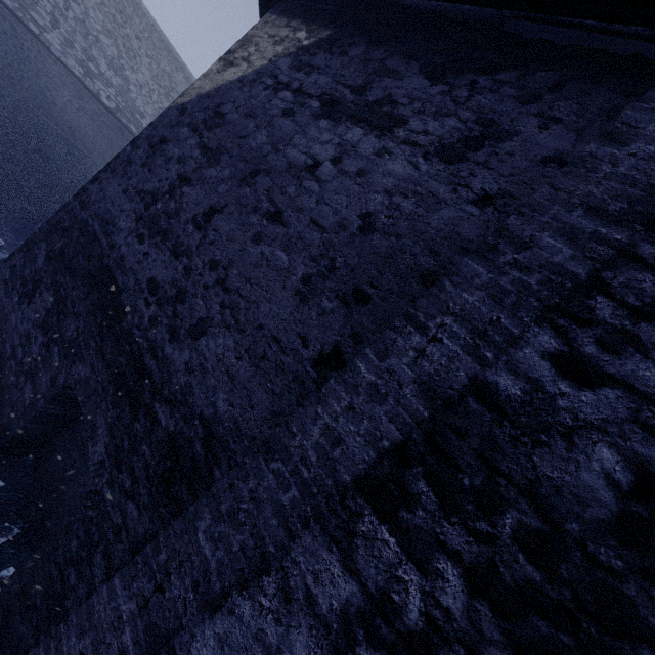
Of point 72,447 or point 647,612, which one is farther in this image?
point 72,447

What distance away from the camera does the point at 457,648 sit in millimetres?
1104

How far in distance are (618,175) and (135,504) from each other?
389 cm

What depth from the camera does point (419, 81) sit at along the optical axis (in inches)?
130

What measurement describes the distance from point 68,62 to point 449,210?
2450cm

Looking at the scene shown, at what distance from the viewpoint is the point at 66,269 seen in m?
4.58

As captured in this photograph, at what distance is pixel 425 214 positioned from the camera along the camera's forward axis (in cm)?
267

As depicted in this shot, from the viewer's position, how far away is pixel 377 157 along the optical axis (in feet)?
10.2

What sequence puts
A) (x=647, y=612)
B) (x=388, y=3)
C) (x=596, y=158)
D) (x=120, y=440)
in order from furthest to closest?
(x=388, y=3) > (x=120, y=440) > (x=596, y=158) > (x=647, y=612)

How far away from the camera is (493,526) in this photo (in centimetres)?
119

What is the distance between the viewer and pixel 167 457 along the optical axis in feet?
9.17

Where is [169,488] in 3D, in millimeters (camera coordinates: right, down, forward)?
(-1294, 1319, 2680)

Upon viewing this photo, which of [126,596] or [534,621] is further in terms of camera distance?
[126,596]

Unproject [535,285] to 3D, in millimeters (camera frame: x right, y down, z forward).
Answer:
(937, -191, 1474)

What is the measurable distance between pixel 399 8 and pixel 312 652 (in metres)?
5.85

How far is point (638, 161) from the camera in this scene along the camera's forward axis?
1.52 metres

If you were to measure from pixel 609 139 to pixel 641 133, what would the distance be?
120mm

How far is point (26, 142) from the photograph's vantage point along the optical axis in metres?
11.3

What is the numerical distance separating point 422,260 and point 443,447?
5.18 ft

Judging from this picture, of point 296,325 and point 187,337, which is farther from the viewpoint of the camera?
point 187,337

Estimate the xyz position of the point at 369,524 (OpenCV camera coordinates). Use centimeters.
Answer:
(18, 81, 135)

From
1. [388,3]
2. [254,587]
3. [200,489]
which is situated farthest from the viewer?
[388,3]

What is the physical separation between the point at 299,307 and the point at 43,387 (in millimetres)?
3339
